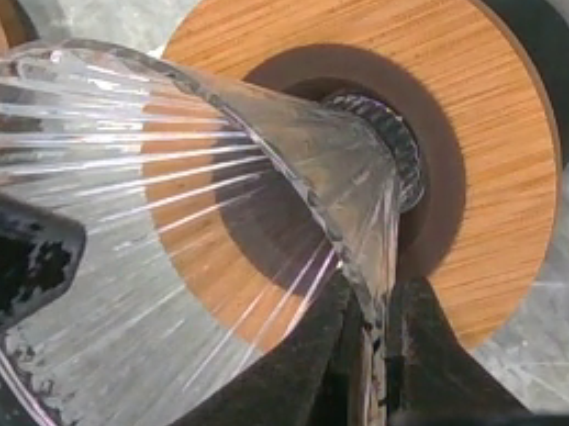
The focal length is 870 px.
Q1. Seen from the camera, which is farther off, the surface at (515, 391) or the surface at (491, 45)? Reply in plain English.
A1. Farther: the surface at (515, 391)

Q2. What's the z-distance of the surface at (86, 196) from the camera in centimeters? Reply in plain English.
A2. The depth is 19.2 cm.

Q3. What's the distance from my viewpoint to the surface at (34, 170) in centimeters? Reply in plain English.
A3. About 18.4 cm from the camera.

Q4. What is the direct line distance between the surface at (515, 391) and the round wooden collar at pixel (469, 135) in centimeters? Reply in plain English.
A4. It's about 19.9 cm.

Q5. The surface at (266, 422) vs the surface at (42, 247): is the first one farther from the camera?
A5. No.

